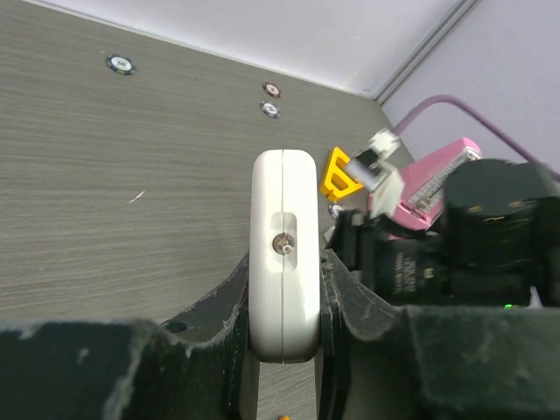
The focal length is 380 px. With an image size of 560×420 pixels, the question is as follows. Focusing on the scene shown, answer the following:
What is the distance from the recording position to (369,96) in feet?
3.280

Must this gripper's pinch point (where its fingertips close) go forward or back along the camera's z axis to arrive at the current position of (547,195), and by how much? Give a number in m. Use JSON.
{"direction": "forward", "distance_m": 0.059}

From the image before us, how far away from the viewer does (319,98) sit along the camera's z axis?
0.831m

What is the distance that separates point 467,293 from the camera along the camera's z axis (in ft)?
0.867

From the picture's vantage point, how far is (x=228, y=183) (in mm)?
532

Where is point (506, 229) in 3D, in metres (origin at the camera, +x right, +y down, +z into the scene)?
(0.134, 0.012, 0.216)

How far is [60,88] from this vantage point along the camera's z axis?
0.477 m

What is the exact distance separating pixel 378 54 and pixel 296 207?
3.003ft

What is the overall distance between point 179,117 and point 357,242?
1.198 ft

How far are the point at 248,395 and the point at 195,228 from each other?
369 millimetres

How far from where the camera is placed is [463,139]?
0.560m

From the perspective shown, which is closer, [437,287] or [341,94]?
[437,287]

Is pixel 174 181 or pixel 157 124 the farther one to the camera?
pixel 157 124

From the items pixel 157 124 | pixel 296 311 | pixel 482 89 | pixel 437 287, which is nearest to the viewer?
pixel 296 311

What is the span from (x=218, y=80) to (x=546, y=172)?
56.2 centimetres

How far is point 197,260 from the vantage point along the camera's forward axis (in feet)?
1.423

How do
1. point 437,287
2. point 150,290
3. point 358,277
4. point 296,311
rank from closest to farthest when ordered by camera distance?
1. point 296,311
2. point 437,287
3. point 358,277
4. point 150,290

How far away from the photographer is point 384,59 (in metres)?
0.919

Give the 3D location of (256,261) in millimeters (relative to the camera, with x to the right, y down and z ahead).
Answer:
(-6, 13, 99)

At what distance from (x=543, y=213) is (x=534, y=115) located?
663 millimetres

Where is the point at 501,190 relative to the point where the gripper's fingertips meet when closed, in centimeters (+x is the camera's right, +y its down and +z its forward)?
(12.9, -3.1, 7.1)

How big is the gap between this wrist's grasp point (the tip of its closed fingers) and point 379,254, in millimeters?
165

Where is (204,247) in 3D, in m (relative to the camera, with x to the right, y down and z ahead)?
(-0.088, 0.044, 0.449)

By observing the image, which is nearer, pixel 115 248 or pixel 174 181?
pixel 115 248

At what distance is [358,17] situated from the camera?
2.599ft

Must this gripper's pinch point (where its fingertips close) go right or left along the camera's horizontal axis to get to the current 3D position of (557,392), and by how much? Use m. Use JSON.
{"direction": "right", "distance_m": 0.018}

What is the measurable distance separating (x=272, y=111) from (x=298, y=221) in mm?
624
